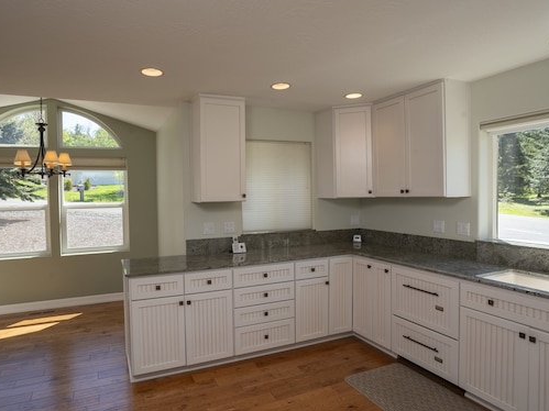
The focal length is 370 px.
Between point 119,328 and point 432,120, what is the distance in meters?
3.89

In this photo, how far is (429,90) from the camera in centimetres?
299

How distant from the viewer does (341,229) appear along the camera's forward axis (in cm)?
423

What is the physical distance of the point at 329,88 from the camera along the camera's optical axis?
3.14 meters

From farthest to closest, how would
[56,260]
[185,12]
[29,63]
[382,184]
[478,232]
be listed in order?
1. [56,260]
2. [382,184]
3. [478,232]
4. [29,63]
5. [185,12]

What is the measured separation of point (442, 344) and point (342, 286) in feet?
3.58

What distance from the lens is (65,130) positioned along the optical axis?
5.12m

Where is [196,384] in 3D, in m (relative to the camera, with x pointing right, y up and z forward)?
(-0.60, -1.39, 2.83)

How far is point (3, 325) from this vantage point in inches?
172

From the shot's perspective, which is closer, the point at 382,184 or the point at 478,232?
the point at 478,232

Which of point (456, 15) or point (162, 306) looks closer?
point (456, 15)

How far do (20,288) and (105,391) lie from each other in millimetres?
2950

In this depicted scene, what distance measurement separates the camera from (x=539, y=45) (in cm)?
223

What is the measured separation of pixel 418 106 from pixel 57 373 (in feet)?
12.5

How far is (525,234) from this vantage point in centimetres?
277

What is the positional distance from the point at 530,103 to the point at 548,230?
93 centimetres

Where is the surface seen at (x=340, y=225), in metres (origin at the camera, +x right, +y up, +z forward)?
(0.77, -0.24, 4.22)

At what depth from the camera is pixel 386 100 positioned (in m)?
3.49

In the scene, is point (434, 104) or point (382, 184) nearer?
point (434, 104)

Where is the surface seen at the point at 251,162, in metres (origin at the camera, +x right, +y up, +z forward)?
(-0.24, 0.46, 3.89)

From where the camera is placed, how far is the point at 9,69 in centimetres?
260

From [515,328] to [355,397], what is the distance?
1.15 m

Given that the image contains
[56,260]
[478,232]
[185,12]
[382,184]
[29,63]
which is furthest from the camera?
[56,260]
